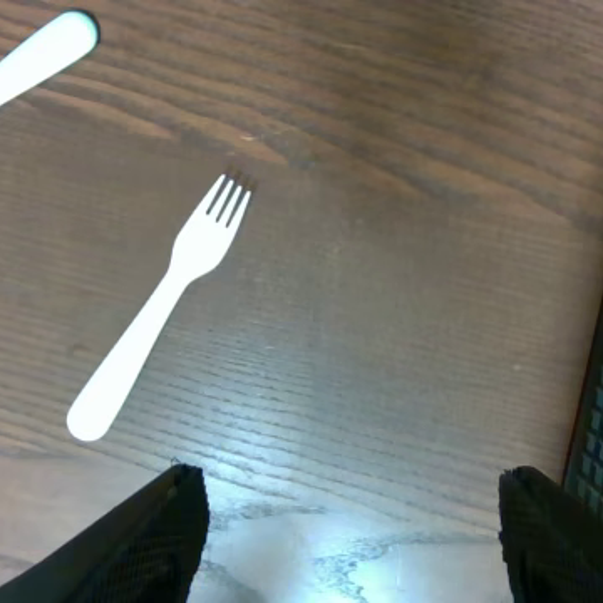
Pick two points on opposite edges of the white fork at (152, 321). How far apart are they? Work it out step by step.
Physical size: about 16.3 cm
Opposite edges: (80, 438), (239, 183)
Size in pixels = sqrt((239 - 80)^2 + (438 - 183)^2) = 301 px
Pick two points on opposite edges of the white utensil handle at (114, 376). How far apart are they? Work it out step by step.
Physical size: about 10.3 cm
Opposite edges: (77, 437), (176, 278)
Size in pixels = sqrt((176 - 77)^2 + (437 - 278)^2) = 187 px
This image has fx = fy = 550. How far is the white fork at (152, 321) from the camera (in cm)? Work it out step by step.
Distance = focal length * physical size / size in pixels = 550 * 16.3 / 301 = 29.8 cm
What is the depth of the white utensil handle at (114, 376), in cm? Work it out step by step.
Distance = focal length * physical size / size in pixels = 550 * 10.3 / 187 = 30.3 cm
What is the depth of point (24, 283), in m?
0.29
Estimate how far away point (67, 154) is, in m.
0.29
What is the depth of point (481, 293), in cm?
30.4
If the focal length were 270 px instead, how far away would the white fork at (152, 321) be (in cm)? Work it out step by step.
Distance = focal length * physical size / size in pixels = 270 * 16.3 / 301 = 14.6 cm
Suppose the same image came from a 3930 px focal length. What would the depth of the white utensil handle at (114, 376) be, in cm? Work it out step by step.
Distance = focal length * physical size / size in pixels = 3930 * 10.3 / 187 = 216.5 cm
